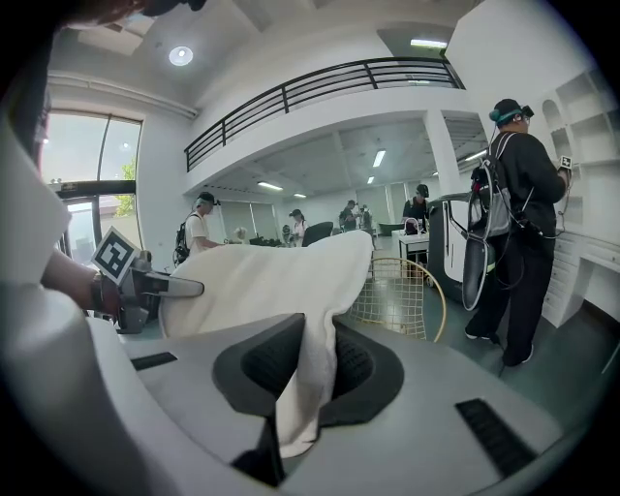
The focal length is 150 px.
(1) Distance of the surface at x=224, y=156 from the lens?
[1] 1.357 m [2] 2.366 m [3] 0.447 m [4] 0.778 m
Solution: [2] 2.366 m
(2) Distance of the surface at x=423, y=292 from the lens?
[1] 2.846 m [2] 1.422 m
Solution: [2] 1.422 m
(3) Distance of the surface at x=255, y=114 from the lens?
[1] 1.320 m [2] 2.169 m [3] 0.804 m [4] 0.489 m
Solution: [2] 2.169 m
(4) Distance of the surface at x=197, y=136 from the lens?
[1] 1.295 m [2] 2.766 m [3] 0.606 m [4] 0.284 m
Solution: [2] 2.766 m
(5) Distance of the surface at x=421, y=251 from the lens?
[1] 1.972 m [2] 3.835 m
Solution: [1] 1.972 m
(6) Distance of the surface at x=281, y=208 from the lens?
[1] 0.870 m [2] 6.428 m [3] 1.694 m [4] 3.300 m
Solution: [2] 6.428 m
